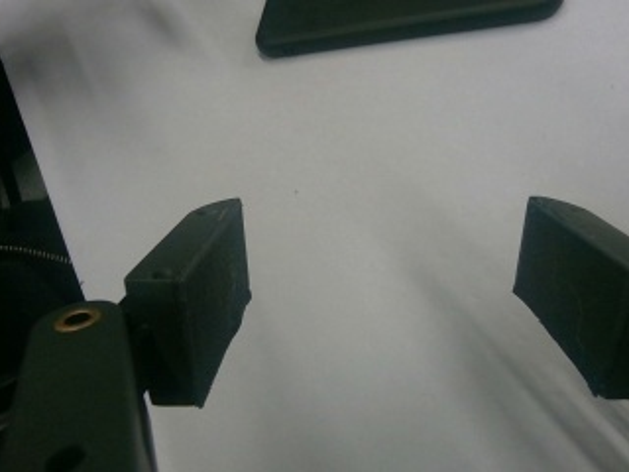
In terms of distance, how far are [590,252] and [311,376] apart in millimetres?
113

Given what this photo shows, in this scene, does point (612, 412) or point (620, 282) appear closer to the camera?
point (620, 282)

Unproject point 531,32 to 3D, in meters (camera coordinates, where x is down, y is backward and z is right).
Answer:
(-0.098, -0.196, 0.105)

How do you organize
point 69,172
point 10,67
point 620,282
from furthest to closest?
point 10,67
point 69,172
point 620,282

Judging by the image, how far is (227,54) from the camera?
268mm

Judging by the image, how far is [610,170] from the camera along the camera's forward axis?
0.506ft

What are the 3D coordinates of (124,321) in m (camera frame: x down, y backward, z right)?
(0.013, -0.070, -0.030)

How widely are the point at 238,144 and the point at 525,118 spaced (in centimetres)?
14.1

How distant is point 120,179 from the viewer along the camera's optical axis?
0.819ft

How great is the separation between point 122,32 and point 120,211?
0.161 m

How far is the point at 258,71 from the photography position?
0.822ft

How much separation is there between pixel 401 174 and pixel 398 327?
0.225 feet

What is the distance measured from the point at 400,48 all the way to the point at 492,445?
189mm

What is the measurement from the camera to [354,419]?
0.150 metres

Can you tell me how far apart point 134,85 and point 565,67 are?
0.251 m

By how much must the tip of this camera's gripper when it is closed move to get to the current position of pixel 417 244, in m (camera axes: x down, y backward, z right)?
(-0.003, -0.058, 0.023)

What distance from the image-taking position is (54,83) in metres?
0.320

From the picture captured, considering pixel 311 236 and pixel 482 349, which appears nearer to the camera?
pixel 482 349

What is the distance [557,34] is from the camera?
19.0 cm

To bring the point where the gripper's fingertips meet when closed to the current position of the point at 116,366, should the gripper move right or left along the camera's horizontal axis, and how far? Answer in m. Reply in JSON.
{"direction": "left", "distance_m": 0.046}

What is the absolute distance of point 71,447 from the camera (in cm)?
4.9

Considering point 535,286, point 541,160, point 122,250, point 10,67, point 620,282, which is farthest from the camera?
point 10,67

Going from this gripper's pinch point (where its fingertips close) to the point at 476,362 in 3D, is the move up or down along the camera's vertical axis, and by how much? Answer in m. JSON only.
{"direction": "down", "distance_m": 0.037}

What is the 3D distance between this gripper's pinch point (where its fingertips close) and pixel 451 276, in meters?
0.059

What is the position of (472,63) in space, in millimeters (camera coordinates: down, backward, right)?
(-83, -200, 77)

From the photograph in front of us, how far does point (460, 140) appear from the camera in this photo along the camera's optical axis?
18.3 cm
